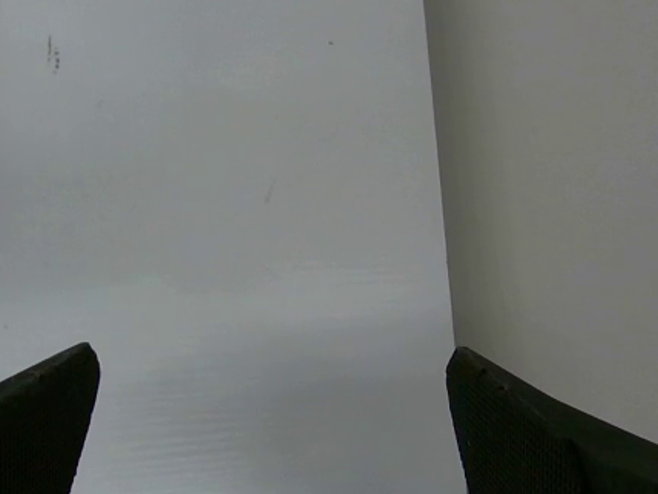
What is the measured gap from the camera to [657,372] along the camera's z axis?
318mm

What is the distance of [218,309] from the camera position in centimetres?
31.9

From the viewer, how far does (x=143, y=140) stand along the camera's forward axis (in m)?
0.314

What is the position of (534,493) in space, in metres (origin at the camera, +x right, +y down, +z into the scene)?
(0.032, 0.039, 0.094)

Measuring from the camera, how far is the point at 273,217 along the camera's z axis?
0.341 meters

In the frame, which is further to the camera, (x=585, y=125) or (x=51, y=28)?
(x=585, y=125)

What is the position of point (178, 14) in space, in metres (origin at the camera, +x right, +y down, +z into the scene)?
(-0.083, -0.127, 0.332)

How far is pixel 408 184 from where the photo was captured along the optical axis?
1.260 feet

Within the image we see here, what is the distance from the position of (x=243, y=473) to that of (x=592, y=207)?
24.3 centimetres

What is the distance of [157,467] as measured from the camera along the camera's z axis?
0.965ft

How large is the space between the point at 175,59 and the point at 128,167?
67 millimetres

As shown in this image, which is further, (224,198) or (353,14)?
(353,14)

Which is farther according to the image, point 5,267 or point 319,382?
point 319,382

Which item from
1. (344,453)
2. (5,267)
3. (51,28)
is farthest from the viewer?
(344,453)

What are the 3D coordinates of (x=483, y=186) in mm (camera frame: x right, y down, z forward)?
(101, -39, 402)

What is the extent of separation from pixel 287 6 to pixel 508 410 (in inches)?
12.36

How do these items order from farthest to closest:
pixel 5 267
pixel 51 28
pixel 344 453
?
1. pixel 344 453
2. pixel 51 28
3. pixel 5 267

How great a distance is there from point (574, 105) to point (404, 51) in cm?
11.0

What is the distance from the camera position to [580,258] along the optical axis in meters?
0.352

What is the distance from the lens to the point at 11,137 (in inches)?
11.24

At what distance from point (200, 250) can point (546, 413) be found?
24.5 cm

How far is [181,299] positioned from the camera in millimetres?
311

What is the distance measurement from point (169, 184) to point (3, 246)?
87 mm
